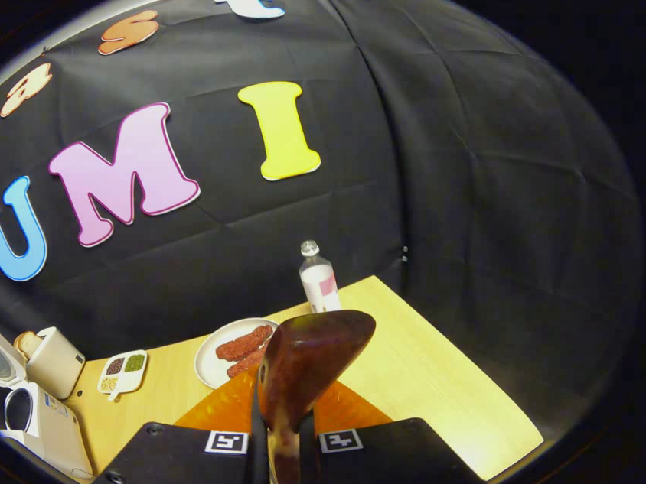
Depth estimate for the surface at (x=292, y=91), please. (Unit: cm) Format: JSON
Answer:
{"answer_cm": 58.2}
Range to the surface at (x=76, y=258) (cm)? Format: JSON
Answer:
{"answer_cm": 40.4}
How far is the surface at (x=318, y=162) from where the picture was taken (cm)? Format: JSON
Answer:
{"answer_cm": 66.5}
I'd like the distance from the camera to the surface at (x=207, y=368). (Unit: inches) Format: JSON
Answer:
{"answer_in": 15.3}
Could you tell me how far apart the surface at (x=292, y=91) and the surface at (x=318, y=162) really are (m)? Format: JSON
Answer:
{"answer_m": 0.260}
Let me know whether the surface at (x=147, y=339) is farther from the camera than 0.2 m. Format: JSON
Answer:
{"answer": true}
